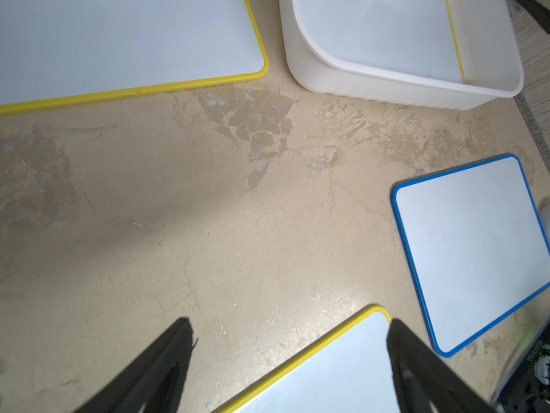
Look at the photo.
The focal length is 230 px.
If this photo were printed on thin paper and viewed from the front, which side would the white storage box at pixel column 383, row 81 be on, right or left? Right
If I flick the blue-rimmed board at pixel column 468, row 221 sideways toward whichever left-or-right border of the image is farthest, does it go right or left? Left
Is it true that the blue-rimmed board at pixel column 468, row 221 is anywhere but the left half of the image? Yes
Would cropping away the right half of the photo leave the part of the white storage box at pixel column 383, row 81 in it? No
